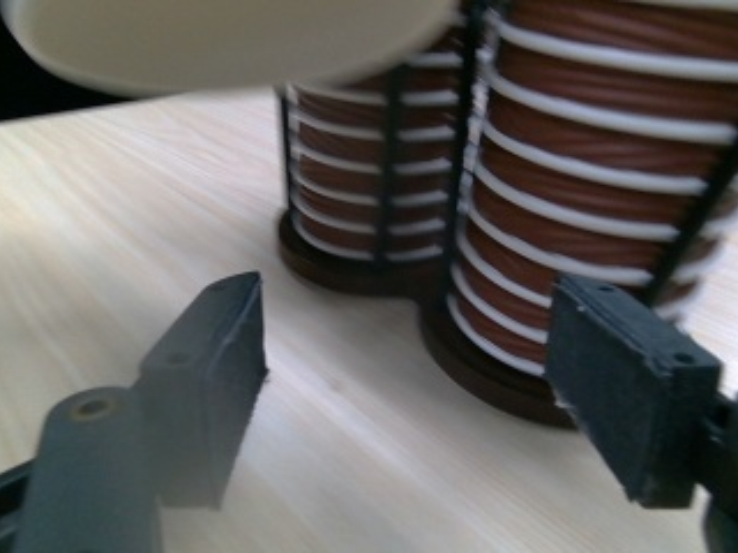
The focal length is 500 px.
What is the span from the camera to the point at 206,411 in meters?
0.07

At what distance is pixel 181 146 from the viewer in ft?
1.27

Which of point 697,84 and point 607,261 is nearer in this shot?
point 697,84

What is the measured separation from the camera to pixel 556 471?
0.16 m

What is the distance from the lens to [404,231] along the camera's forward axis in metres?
0.23

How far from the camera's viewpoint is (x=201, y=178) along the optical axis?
0.34 meters

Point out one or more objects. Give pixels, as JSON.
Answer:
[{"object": "held cup", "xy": [224, 38]}]

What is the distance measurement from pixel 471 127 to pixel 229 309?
0.12 metres

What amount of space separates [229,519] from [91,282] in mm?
144

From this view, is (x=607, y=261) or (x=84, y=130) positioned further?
(x=84, y=130)

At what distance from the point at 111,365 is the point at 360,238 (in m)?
0.11

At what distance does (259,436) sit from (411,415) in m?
0.05

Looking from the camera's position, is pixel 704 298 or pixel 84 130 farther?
pixel 84 130

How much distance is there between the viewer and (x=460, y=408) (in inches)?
7.02

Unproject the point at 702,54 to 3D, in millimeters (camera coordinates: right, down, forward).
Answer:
(78, -52, 117)

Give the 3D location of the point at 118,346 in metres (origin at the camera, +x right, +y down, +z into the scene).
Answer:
(-0.099, 0.028, 0.196)

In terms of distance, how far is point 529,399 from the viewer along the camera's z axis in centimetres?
17.0

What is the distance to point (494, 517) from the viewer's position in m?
0.14
